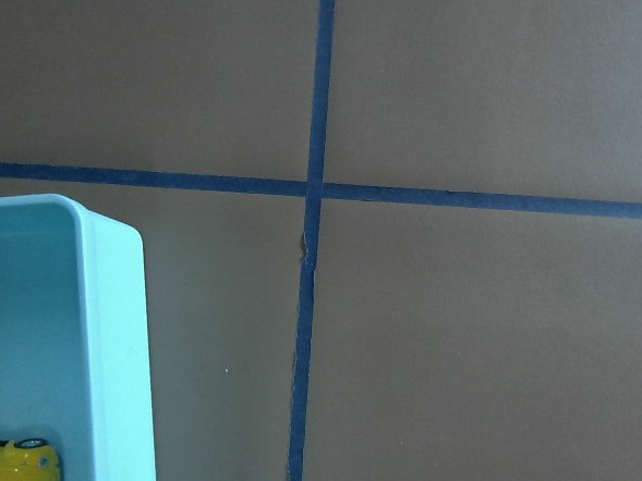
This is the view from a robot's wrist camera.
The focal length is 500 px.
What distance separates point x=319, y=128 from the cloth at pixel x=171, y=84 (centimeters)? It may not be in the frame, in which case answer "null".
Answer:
null
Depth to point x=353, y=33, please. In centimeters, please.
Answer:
33.3 centimetres
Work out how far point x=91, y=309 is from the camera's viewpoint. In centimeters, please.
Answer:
23.6 centimetres
